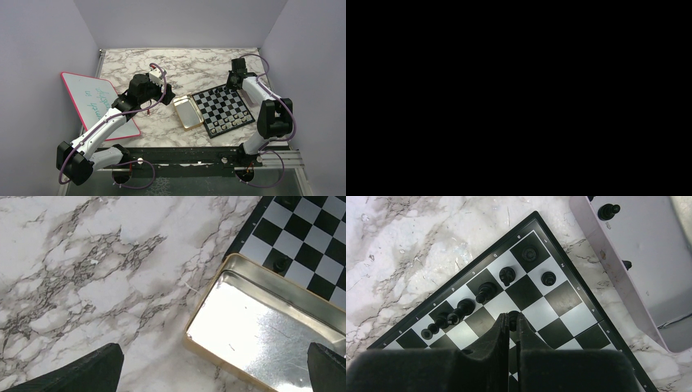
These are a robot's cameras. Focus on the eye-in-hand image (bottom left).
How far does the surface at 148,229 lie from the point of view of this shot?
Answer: I'd say 16.3 inches.
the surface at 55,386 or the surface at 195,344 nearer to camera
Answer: Pretty sure it's the surface at 55,386.
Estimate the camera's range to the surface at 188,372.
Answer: Somewhere near 13.9 inches.
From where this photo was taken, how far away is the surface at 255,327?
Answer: Approximately 14.5 inches.
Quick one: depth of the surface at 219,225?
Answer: Its depth is about 16.5 inches.
